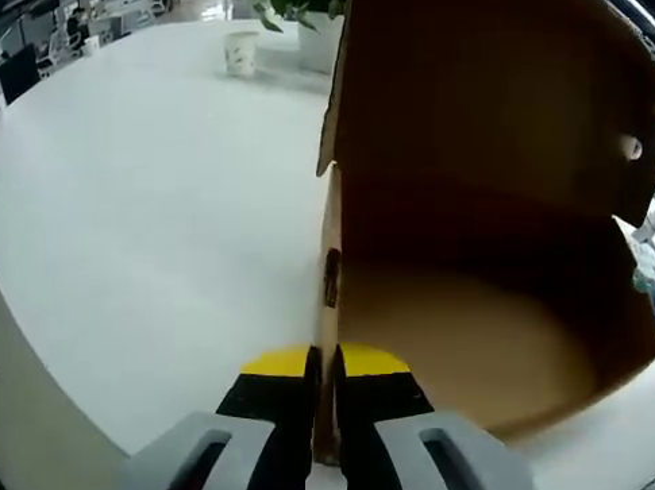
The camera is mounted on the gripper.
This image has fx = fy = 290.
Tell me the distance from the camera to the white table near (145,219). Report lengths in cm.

approx. 23.3 cm

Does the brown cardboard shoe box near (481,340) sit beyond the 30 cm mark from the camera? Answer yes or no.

no

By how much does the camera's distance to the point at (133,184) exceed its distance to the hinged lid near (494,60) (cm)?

approx. 14.1 cm

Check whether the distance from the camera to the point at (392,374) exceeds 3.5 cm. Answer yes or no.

yes

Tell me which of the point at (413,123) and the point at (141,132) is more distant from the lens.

the point at (141,132)

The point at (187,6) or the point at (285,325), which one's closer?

the point at (285,325)

